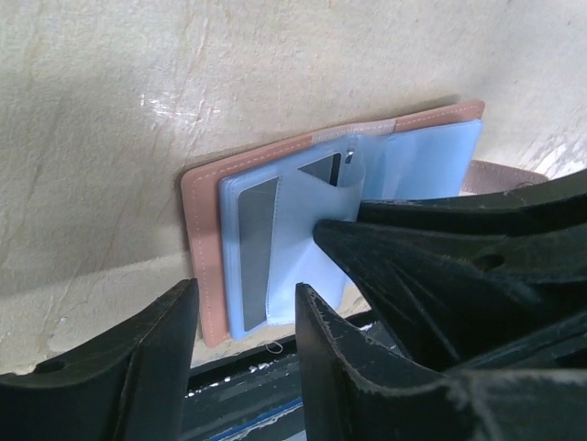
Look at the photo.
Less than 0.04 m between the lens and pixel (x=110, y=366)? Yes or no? no
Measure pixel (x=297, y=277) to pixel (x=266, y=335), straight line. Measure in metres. 0.057 m
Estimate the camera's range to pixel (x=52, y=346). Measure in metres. 0.148 m
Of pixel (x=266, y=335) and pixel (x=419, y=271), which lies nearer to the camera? pixel (x=419, y=271)
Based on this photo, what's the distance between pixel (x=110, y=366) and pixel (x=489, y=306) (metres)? 0.128 m
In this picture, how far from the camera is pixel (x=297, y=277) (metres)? 0.200 m
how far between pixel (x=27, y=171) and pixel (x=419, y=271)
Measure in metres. 0.139 m
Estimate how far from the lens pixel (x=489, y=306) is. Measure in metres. 0.144 m
